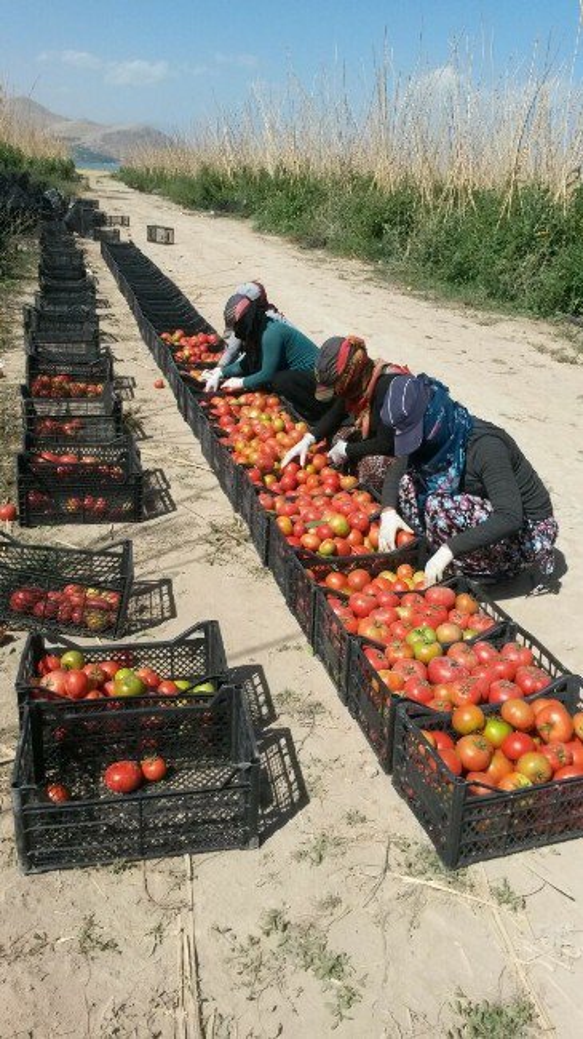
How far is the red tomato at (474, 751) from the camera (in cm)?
318.3
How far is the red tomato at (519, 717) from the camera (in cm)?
336.3
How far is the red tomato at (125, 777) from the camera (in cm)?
324.0
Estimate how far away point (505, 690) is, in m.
3.48
